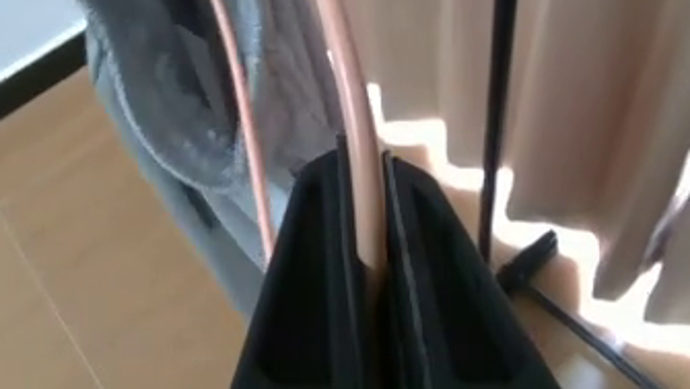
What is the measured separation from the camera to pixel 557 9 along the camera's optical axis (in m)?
0.77

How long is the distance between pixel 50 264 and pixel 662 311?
1188 mm

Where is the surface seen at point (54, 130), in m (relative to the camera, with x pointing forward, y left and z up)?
(1.623, 0.723, 0.159)

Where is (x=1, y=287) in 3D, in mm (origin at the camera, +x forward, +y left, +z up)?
(1404, 748, -201)

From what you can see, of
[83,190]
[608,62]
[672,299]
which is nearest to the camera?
[608,62]

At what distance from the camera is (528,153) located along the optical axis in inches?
40.19

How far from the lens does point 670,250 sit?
97.5 cm

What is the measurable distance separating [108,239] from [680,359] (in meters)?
1.10

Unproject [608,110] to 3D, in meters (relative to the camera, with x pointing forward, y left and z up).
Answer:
(0.839, -0.324, 0.104)

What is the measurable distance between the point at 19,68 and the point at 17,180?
1.057ft

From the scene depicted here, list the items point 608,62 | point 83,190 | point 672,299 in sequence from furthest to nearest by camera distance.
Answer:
1. point 83,190
2. point 672,299
3. point 608,62

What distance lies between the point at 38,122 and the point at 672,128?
1.44 metres

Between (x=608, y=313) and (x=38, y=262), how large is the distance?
3.749 feet

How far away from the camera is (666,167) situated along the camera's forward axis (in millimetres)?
873

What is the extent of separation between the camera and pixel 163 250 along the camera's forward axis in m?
1.37

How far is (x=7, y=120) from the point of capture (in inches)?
66.24

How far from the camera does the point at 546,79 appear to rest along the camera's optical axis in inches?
33.90

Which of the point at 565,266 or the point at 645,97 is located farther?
the point at 565,266

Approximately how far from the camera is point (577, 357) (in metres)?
1.06

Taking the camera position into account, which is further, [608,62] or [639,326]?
[639,326]

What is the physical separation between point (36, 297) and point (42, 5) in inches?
30.79

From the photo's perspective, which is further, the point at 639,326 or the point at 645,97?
the point at 639,326

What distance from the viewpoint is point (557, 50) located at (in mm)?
812
